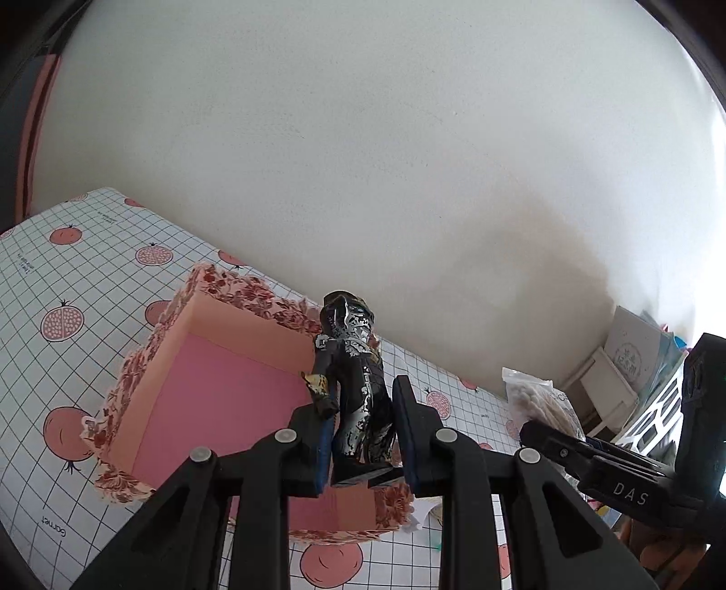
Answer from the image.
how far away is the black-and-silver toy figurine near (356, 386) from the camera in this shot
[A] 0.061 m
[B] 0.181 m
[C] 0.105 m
[C] 0.105 m
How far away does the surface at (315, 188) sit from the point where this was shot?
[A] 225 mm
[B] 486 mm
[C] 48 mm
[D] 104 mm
[B] 486 mm
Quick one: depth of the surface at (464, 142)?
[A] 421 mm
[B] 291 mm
[A] 421 mm
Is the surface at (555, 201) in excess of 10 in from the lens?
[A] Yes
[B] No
[A] Yes
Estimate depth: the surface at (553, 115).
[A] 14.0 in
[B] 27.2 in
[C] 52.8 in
[A] 14.0 in
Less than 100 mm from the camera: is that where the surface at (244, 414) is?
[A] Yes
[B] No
[B] No
